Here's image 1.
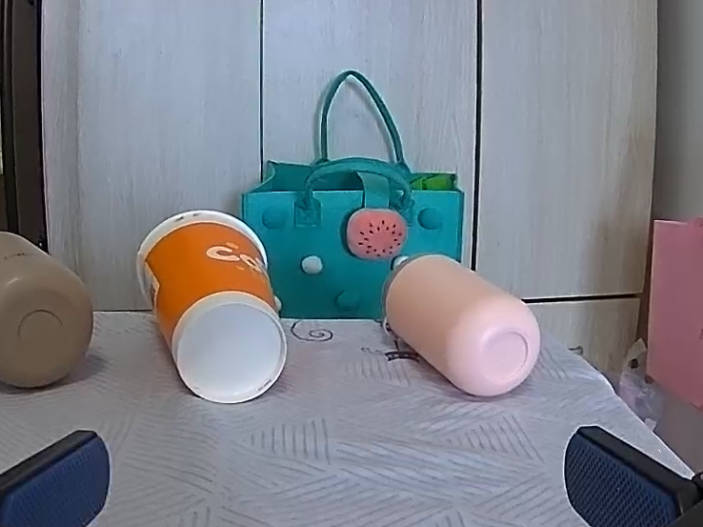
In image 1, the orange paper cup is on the left.
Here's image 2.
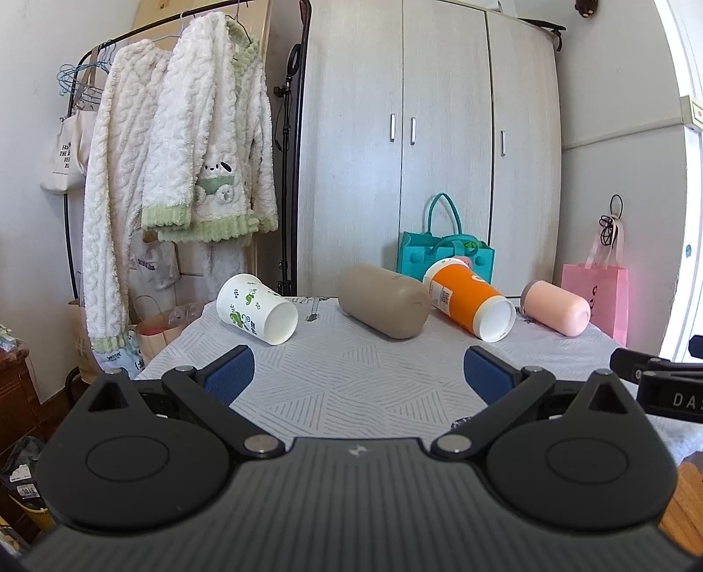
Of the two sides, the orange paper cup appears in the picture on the right.
